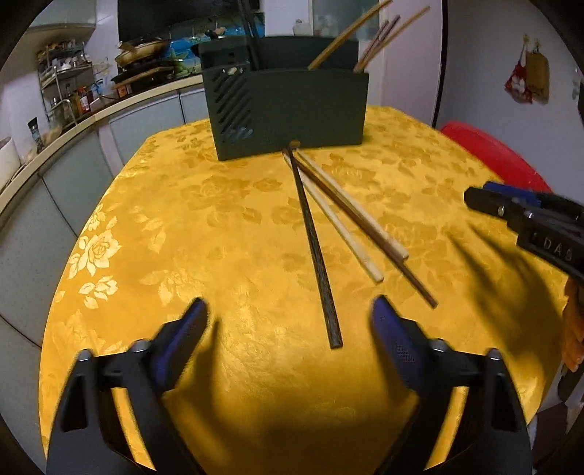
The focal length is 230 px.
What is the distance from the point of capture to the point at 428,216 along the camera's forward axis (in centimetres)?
19.1

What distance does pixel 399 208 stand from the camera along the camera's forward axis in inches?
7.85

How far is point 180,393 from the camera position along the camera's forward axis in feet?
0.310

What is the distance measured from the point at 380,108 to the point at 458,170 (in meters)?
0.347

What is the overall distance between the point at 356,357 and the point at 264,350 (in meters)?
0.052

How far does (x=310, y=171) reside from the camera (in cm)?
24.3

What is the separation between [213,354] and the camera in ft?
0.371

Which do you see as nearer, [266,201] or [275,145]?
[266,201]

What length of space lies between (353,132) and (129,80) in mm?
1065

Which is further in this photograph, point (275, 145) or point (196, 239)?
point (275, 145)

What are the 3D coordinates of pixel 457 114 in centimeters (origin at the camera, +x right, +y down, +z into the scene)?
(154.4, -116.2, 139.5)

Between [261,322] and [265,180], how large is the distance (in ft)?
0.523

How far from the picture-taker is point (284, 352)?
0.115 m

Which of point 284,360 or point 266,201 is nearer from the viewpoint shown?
point 284,360

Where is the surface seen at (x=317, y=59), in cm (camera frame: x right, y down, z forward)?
(3.3, -21.3, 20.1)

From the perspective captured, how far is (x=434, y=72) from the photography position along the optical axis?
597 mm

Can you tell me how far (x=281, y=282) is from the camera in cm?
14.8

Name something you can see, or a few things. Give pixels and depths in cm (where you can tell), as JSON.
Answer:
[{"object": "yellow tablecloth", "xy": [226, 227], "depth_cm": 18.8}, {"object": "red plastic chair", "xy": [489, 154]}, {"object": "dark green utensil holder", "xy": [288, 110], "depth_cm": 24.6}]
